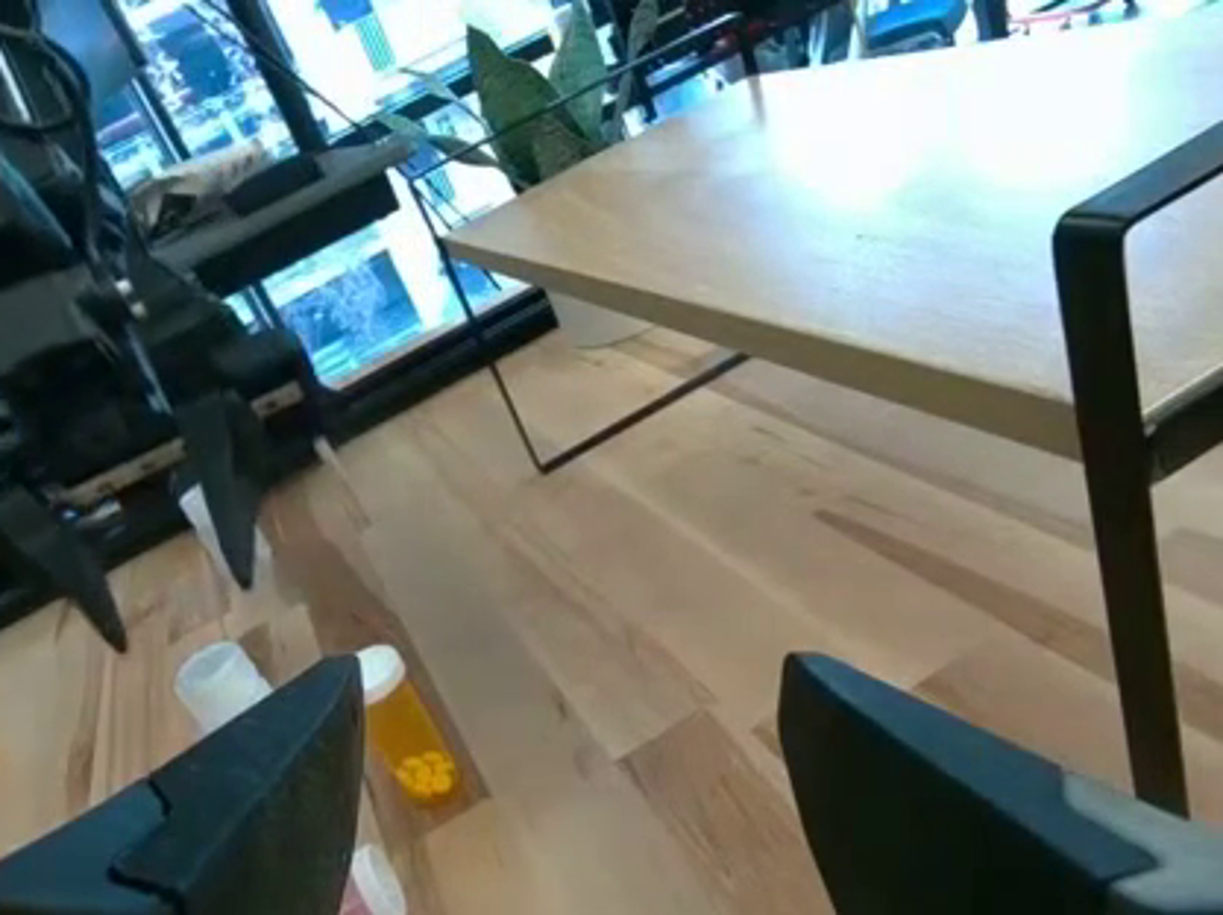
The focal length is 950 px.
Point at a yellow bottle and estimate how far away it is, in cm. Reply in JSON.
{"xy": [409, 743], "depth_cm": 34.5}
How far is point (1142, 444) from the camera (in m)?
0.14
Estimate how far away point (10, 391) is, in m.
0.37
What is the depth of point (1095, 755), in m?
0.27
